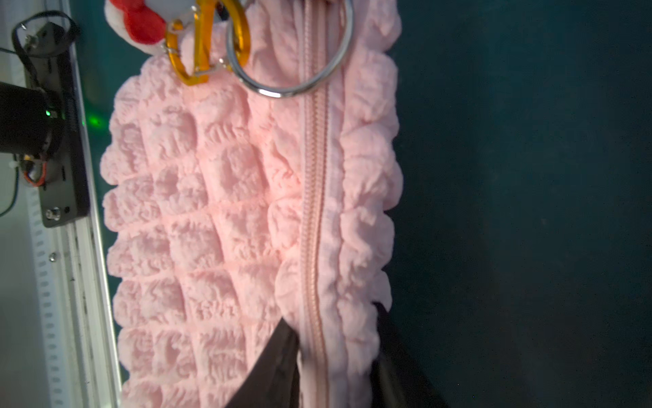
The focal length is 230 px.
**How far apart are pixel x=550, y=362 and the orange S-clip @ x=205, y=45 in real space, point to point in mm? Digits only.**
197

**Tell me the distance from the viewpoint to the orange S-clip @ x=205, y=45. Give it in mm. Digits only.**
85

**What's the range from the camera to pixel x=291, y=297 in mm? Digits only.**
74

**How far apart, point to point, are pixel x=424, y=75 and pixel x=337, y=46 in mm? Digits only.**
77

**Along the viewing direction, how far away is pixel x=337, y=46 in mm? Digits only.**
70

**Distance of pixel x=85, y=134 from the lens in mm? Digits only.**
235

